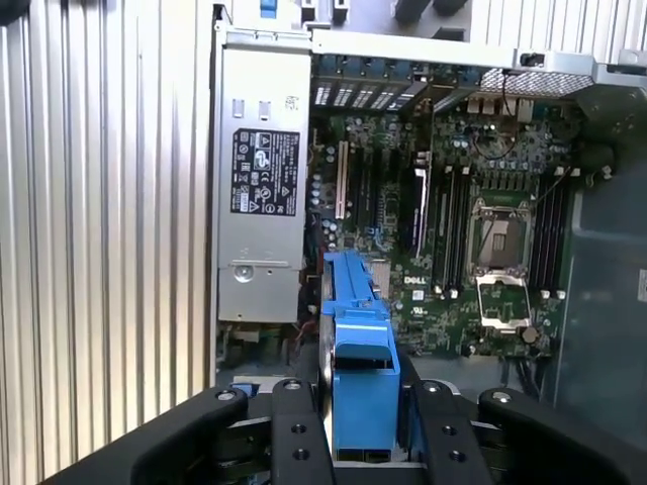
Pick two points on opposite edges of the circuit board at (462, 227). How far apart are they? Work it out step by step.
True size ≈ 30.9 cm
Edges: (314, 222), (567, 232)
Apparent size = √((567 − 314)² + (232 − 222)²) = 253 px
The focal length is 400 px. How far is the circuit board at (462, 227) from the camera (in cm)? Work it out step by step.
Depth = focal length × true size ÷ apparent size = 400 × 30.9 ÷ 253 = 48.9 cm
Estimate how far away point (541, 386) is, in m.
0.516
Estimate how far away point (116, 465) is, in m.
0.080
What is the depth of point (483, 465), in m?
0.079
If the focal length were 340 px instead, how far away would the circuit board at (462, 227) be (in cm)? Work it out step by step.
Depth = focal length × true size ÷ apparent size = 340 × 30.9 ÷ 253 = 41.5 cm
